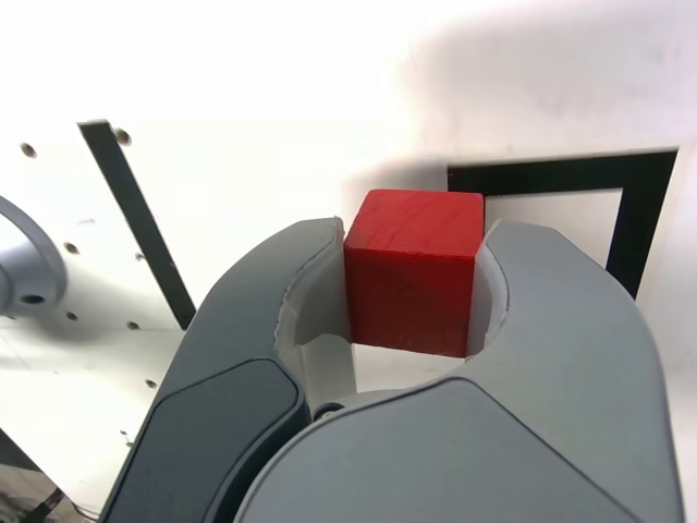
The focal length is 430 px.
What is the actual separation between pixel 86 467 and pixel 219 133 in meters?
0.456

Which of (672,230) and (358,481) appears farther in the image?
(672,230)

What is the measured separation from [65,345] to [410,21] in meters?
0.349

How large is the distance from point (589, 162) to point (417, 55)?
9.2cm

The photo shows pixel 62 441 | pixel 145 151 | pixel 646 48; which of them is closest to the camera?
pixel 646 48

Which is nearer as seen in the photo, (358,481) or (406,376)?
(358,481)

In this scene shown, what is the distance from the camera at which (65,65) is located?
0.683 ft

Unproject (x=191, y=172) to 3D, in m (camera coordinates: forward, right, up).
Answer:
(0.231, -0.084, 0.049)

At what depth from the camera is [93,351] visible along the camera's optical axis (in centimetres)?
34.1

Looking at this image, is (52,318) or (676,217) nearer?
(676,217)

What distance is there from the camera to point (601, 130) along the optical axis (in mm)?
183

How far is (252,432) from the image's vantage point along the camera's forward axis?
0.210ft

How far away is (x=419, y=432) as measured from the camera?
0.057 m

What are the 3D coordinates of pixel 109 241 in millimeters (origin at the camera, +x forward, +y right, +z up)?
(270, -151, 13)

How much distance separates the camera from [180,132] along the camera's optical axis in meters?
0.218

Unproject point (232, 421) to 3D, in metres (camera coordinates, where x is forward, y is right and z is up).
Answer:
(0.066, -0.018, -0.025)

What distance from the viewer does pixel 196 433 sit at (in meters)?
0.065

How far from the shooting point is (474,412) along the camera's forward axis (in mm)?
58

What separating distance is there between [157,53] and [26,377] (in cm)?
34.1

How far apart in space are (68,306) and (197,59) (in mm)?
222

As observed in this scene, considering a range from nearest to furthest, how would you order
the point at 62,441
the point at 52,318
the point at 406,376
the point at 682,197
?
the point at 682,197
the point at 406,376
the point at 52,318
the point at 62,441

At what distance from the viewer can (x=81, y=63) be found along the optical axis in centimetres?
20.6

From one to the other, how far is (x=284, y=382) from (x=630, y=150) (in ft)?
0.625
